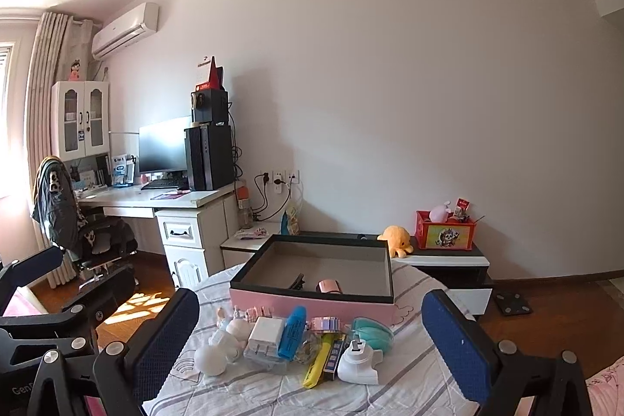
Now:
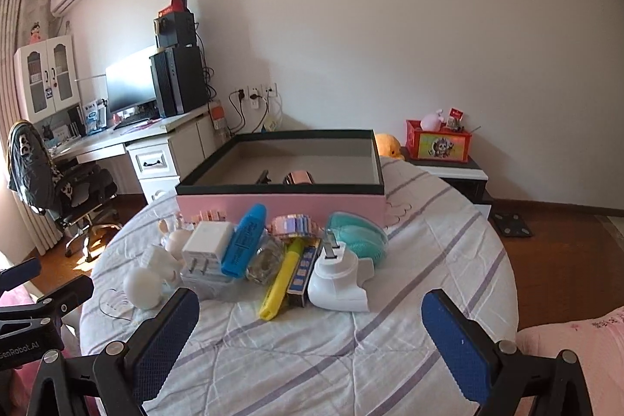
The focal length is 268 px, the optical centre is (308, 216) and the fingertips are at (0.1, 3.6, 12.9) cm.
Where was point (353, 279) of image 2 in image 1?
[369, 363]
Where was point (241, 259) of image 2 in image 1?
[292, 347]
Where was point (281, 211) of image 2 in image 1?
[317, 313]
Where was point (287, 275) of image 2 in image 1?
[323, 359]
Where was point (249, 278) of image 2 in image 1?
[295, 360]
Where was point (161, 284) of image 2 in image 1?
[227, 359]
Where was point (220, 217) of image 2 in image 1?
[270, 312]
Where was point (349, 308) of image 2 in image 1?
[365, 382]
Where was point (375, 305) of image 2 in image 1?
[382, 380]
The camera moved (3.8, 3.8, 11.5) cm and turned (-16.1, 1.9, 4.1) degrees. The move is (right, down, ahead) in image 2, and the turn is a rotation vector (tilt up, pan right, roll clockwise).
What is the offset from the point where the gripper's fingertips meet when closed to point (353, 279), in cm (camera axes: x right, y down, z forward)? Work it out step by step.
Same point in image 1: (369, 363)
Lens distortion: too large to triangulate
Estimated depth ≈ 20.9 cm
Right of the camera ≈ 3.7 cm
Down from the camera ≈ 5.1 cm
From the fingertips = (right, down, depth) - fingertips = (3.7, 5.1, 20.9) - (0.1, 3.6, 12.9) = (3.6, 1.5, 8.0) cm
Is that point where the fingertips would close? no
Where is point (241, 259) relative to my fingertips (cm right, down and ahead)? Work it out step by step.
Same point in image 1: (292, 347)
Lens distortion: small
With the camera's turn undone = (292, 347) rotated by (16.1, -1.9, -4.1) degrees = (291, 264)
Parallax in x = 291 - 241 = 50 px
Pixels from centre = 291 - 308 = -17 px
Depth = (focal length · move right - pixels from centre · move ahead) / parallax = (268 · 3.8 - (-17) · 11.5) / 50 = (1018.4 - (-195.5)) / 50 = 1213.9 / 50 = 24.3 cm
Right of the camera ≈ -6.3 cm
Down from the camera ≈ 4.1 cm
From the fingertips = (right, down, depth) - fingertips = (-6.3, 4.1, 24.3) - (0.1, 3.6, 12.9) = (-6.4, 0.5, 11.4) cm
Is that point where the fingertips would close? no
